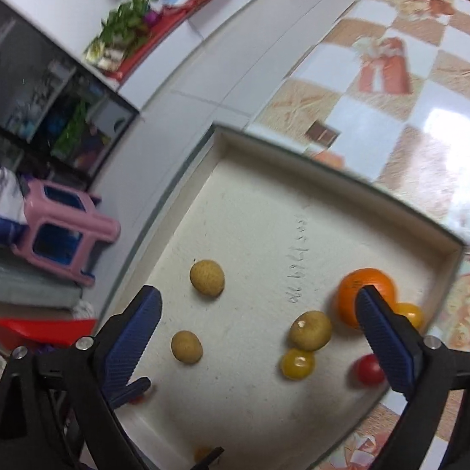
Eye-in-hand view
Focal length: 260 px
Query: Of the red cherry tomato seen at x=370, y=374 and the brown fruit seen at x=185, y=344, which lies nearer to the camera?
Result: red cherry tomato
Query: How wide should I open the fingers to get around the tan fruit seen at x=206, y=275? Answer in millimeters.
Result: 25
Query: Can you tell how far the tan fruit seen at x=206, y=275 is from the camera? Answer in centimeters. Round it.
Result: 18
